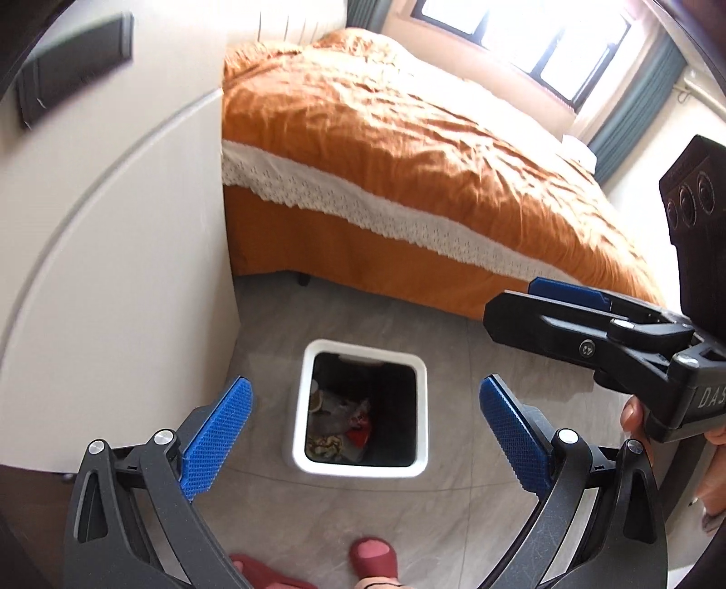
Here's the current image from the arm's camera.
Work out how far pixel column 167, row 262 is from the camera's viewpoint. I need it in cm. It's roughly 20.3 cm from the lens.
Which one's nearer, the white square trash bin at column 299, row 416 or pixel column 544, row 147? The white square trash bin at column 299, row 416 is nearer.
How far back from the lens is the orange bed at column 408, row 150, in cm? It's about 41.6 cm away.
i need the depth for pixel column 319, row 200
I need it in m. Maybe 0.452 m.
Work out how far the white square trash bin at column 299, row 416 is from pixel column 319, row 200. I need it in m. I get 0.345 m.
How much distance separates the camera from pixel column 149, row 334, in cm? Estimated at 19.2 cm.
